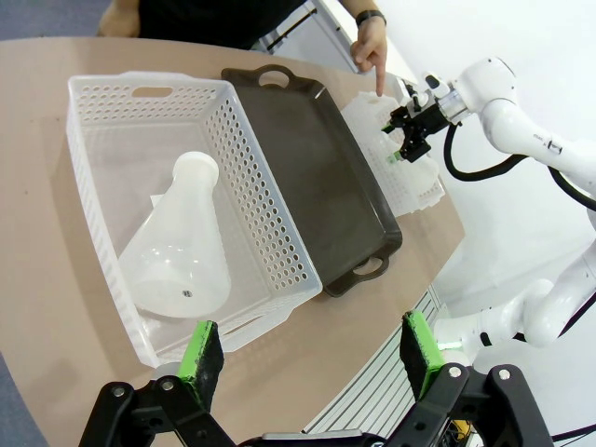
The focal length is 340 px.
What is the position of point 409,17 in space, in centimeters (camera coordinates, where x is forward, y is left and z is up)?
(143.3, -57.5, 108.6)

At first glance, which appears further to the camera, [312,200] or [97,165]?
[312,200]

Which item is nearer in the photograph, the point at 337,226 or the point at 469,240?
the point at 337,226

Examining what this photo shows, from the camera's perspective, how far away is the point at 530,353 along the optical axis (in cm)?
134.8

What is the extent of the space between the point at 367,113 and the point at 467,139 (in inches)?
41.09

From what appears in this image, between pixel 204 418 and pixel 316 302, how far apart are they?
1.316 feet

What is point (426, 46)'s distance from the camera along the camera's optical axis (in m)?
1.433

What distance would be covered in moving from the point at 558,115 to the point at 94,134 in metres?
1.668

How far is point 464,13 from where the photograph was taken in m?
1.255

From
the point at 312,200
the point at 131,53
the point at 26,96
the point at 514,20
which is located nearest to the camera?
the point at 26,96

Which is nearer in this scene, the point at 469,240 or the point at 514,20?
the point at 514,20

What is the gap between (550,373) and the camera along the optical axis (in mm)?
1271

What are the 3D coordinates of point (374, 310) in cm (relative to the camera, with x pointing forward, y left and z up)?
(55.5, -13.2, -14.1)

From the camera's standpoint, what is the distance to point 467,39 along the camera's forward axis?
4.239 ft

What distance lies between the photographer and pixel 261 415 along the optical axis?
0.345 m

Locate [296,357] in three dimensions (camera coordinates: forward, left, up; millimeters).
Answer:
(412, 1, -165)

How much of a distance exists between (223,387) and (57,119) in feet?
1.152

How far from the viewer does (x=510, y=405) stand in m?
0.073

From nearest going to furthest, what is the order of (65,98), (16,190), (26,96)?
(16,190), (26,96), (65,98)

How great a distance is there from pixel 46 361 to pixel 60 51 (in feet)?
1.213

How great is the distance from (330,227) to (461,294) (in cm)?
147.6

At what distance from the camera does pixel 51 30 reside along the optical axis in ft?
3.648

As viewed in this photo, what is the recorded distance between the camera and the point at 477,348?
0.852 meters
